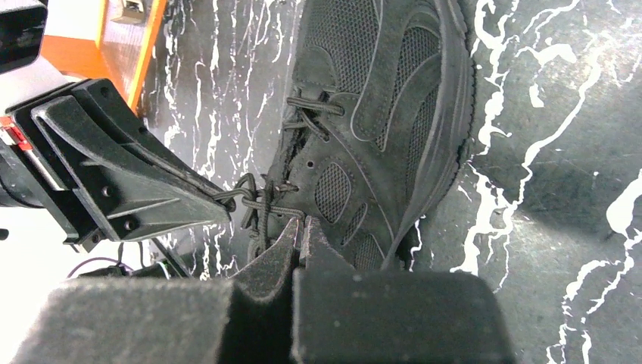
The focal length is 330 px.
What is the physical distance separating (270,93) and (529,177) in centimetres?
22.4

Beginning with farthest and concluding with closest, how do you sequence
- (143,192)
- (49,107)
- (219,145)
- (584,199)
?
1. (219,145)
2. (143,192)
3. (49,107)
4. (584,199)

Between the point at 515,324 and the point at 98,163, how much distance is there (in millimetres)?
264

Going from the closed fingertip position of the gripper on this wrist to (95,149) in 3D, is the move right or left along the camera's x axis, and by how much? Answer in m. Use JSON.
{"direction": "left", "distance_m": 0.124}

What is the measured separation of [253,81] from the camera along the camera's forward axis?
1.062 feet

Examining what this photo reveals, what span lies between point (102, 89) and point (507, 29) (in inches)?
9.58

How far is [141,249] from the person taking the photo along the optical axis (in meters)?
0.660

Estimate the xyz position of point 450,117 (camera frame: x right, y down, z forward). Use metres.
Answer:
(0.069, -0.036, 0.174)

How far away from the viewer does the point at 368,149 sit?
16.6 centimetres

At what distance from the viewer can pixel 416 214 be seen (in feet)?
0.640

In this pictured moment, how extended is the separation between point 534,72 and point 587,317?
0.416 ft

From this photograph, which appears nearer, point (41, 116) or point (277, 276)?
point (277, 276)

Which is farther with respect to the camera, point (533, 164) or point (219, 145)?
point (219, 145)

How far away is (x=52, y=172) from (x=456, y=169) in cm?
23.7

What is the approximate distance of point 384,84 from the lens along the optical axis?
159 millimetres

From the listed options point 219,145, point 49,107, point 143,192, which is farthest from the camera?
point 219,145

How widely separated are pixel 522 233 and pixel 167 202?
0.215m

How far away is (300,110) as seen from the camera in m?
0.177

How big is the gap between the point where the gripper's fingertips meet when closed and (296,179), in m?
0.031

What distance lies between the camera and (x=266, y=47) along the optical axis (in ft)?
0.987

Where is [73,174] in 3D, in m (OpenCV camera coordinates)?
(-0.147, -0.006, 0.193)

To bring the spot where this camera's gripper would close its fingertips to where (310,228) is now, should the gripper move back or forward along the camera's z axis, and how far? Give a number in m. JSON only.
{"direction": "back", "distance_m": 0.026}

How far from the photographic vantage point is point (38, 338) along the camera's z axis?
0.031 metres

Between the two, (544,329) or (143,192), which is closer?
(544,329)

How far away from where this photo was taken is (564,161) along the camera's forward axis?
160mm

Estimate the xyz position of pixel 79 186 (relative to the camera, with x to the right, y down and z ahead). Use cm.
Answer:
(-14.8, 0.1, 19.9)

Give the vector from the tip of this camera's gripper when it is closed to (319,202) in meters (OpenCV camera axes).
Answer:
(0.007, -0.009, 0.021)
